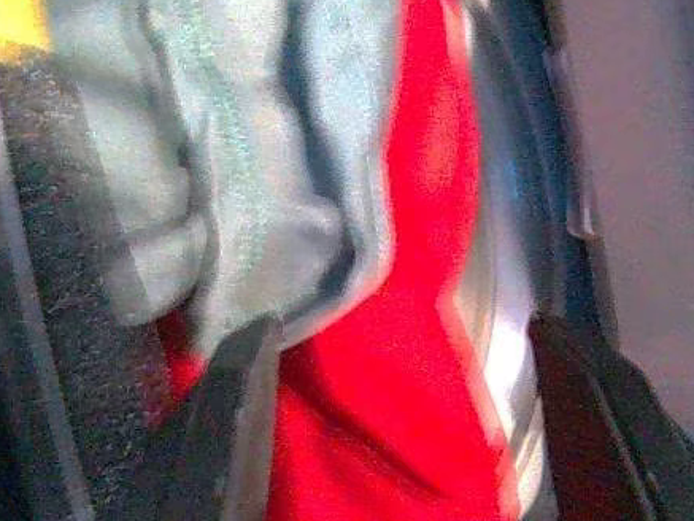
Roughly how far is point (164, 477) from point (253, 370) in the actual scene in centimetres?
around 2.0 cm
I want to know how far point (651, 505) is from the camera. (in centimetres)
around 6.9 cm
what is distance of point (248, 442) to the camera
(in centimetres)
around 8.2 cm
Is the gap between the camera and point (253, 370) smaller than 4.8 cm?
no
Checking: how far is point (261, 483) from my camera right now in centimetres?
around 8.5 cm
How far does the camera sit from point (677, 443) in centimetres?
around 7.7 cm
